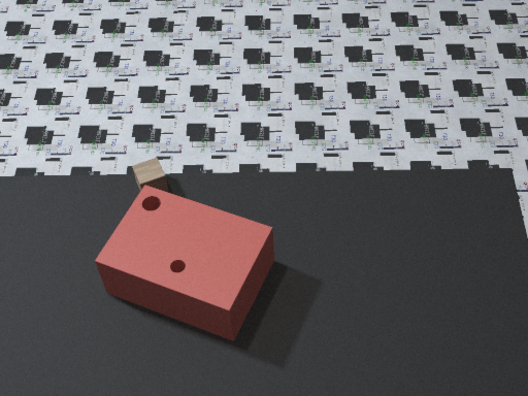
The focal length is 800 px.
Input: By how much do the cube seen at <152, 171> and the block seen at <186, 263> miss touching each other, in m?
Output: 0.037
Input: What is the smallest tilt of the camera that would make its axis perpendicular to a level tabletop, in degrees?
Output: 37
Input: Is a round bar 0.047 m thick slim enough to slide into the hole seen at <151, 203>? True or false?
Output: False.
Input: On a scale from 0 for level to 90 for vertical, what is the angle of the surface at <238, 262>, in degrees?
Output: 0
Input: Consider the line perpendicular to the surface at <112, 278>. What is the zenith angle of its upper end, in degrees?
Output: 90
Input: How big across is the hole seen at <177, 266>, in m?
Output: 0.019
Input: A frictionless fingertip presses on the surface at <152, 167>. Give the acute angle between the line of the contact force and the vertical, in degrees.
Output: 0
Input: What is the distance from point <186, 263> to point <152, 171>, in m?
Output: 0.195
